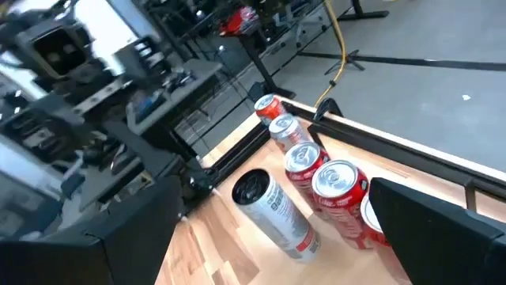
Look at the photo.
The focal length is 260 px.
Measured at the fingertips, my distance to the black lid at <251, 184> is 21 centimeters.
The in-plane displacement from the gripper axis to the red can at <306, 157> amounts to 5 centimeters right and 8 centimeters down.
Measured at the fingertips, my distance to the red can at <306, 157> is 25 centimeters.
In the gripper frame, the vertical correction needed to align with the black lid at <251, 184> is 10 centimeters down.
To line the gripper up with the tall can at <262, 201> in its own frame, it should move 1 centimeter left and 11 centimeters down.
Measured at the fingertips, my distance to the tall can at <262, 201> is 19 centimeters.
